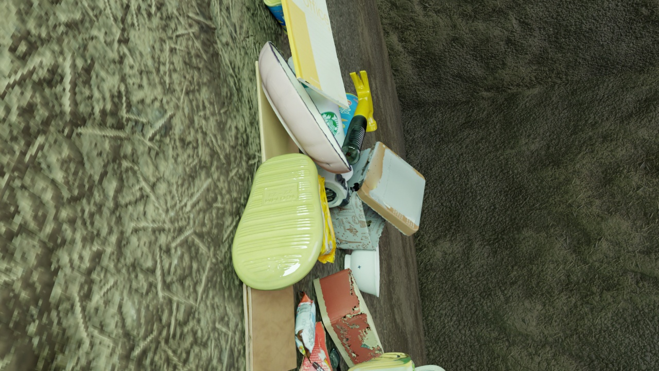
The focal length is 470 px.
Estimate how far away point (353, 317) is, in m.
0.709
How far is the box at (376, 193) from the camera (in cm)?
90.1
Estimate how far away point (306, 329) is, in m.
0.594
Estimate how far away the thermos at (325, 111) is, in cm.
75.5
